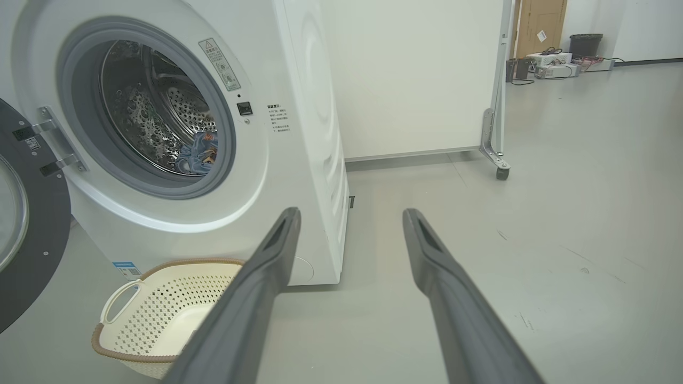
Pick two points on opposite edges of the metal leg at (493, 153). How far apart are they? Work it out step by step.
True span ≈ 23.4 cm
Edge pixels: (483, 120), (501, 179)
Span in the image = √((501 - 483)² + (179 - 120)²) = 62 px
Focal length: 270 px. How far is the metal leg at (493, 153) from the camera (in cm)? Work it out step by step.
Depth = focal length × true span / span in the image = 270 × 23.4 / 62 = 101.9 cm
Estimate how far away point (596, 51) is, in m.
2.019
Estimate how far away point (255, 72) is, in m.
0.366
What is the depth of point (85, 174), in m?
0.502
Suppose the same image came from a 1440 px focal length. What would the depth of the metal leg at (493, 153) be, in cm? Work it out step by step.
Depth = focal length × true span / span in the image = 1440 × 23.4 / 62 = 543.5 cm
